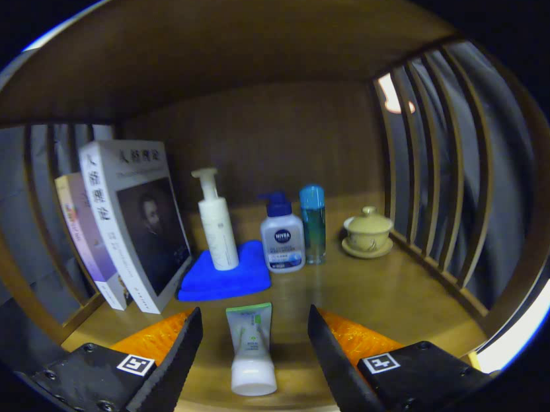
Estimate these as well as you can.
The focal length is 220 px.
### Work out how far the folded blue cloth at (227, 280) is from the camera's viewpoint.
That's 27 cm.

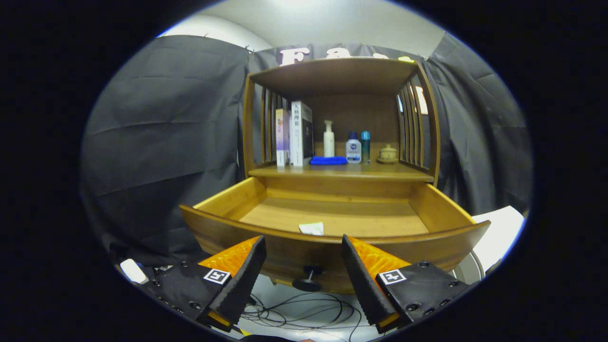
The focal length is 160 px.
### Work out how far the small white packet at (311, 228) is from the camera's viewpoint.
That's 32 cm.

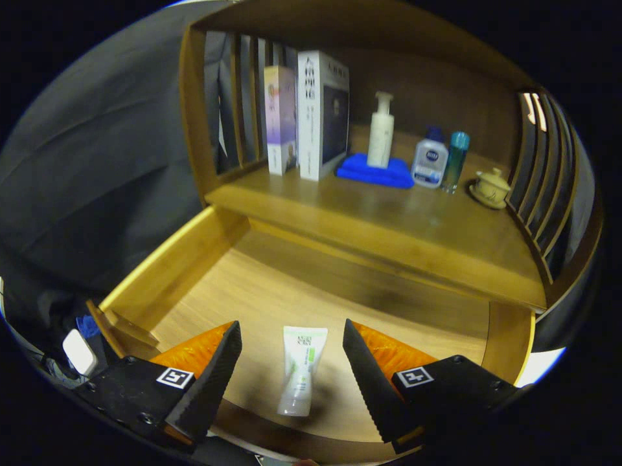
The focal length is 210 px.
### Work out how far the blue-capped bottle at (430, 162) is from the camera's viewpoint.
That's 32 cm.

